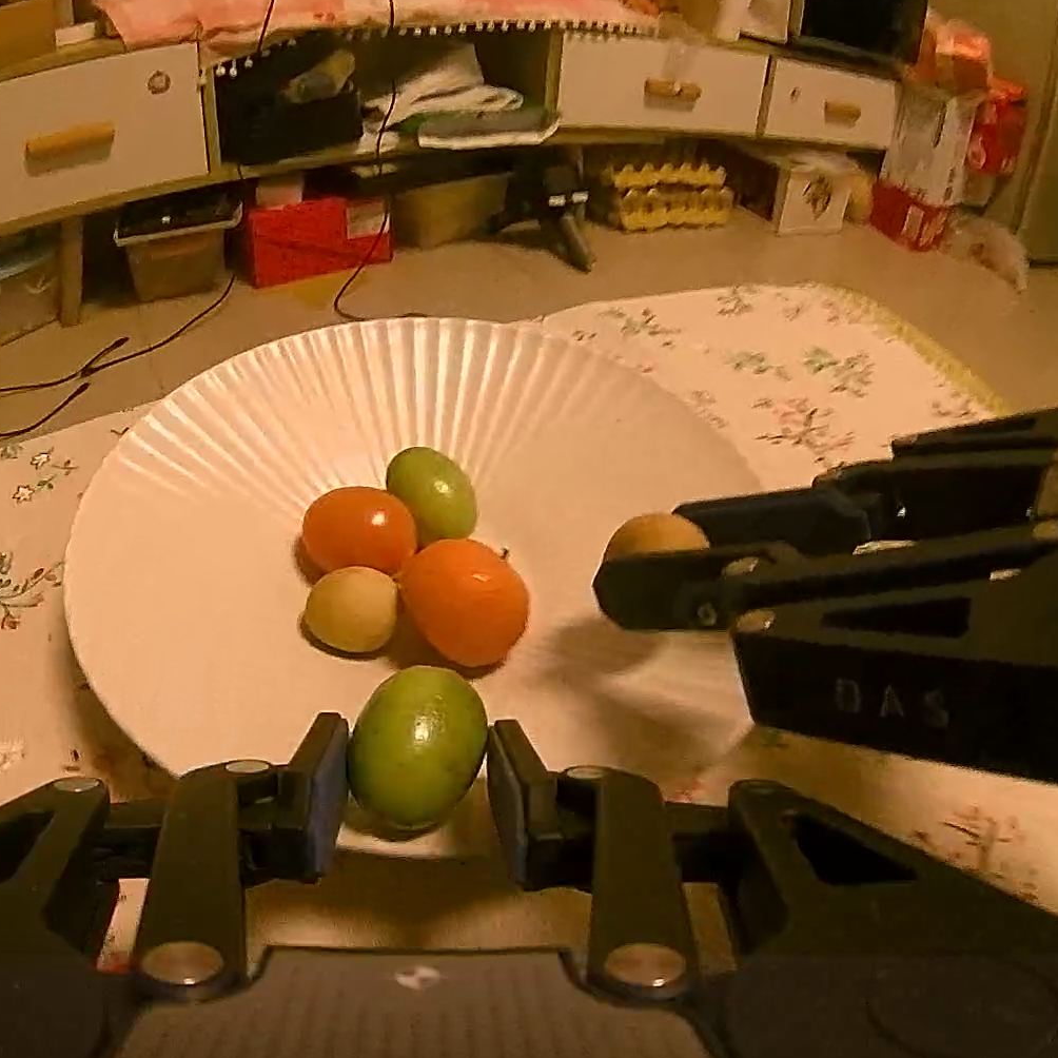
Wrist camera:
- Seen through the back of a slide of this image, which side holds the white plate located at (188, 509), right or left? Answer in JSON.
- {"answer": "right"}
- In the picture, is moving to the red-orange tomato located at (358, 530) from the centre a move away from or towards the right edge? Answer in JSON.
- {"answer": "away from"}
